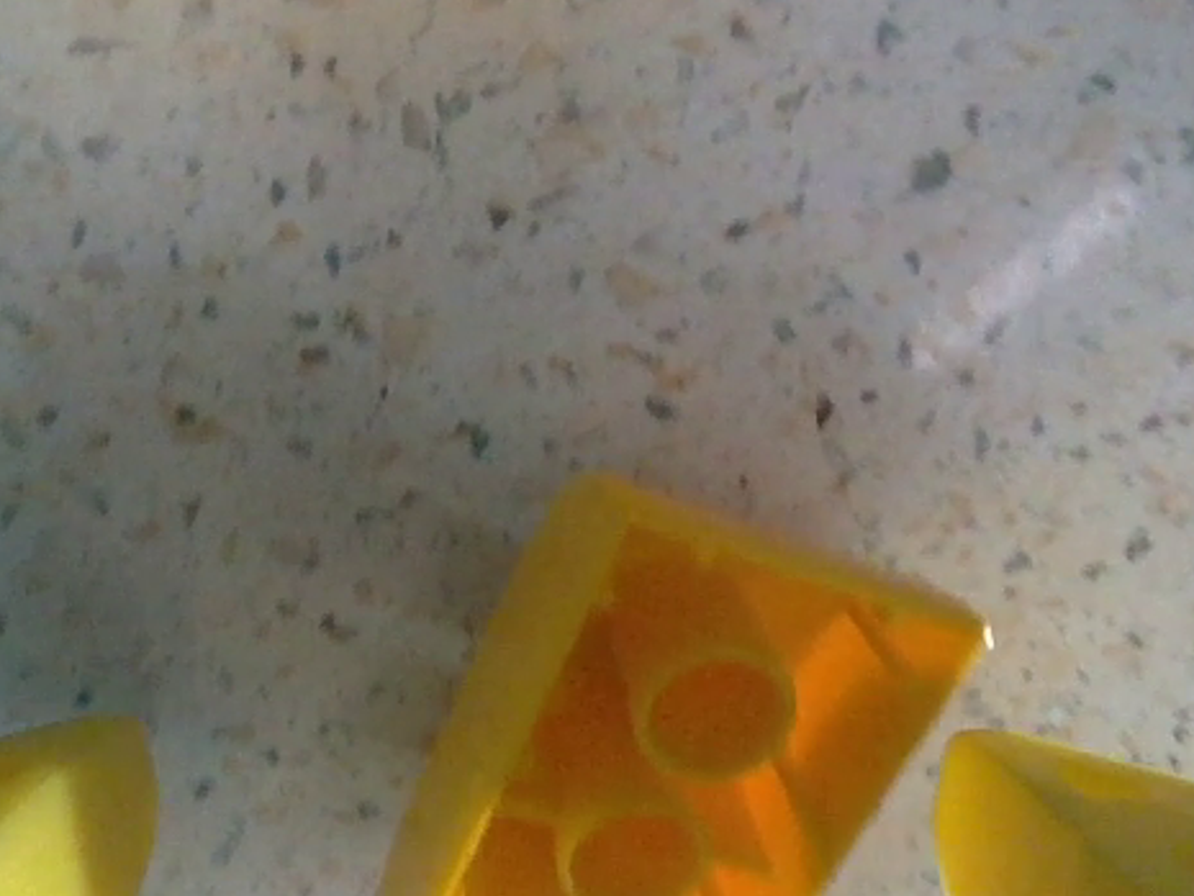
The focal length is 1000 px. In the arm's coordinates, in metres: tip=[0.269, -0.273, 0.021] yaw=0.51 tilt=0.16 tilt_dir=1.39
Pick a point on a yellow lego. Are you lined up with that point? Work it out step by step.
Yellow lego: at (697, 697)
Going straight down, the gripper lands at: (542, 779)
Error right in the image ≈ 0.011 m
Error up in the image ≈ 0.016 m
Image right, in the arm's axes = (cos(yaw), sin(yaw)) = (cos(0.51), sin(0.51)) = (0.873, 0.488)
Image up, in the arm's axes = (-sin(yaw), cos(yaw)) = (-0.488, 0.873)
Move = error right × image right + error up × image up = 0.011 × (0.873, 0.488) + 0.016 × (-0.488, 0.873) = (0.002, 0.019) m
Goal = tip + move = (0.269, -0.273) + (0.002, 0.019) = (0.271, -0.254) m
Distance to move = √(0.002² + 0.019²) = 0.019 m
Lined up (within 0.02 m)? 0.019 < 0.02, so yes
